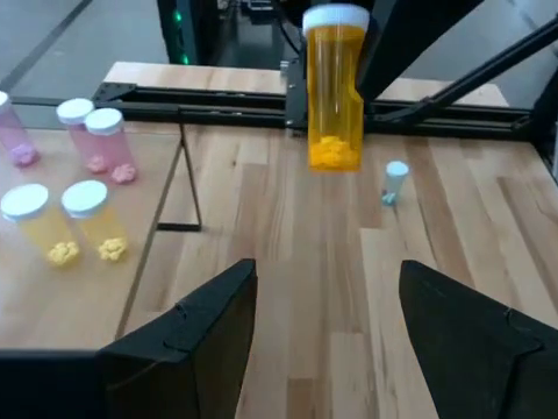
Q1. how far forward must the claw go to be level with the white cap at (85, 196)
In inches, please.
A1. 5.0 inches.

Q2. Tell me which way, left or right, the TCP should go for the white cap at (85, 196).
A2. Left.

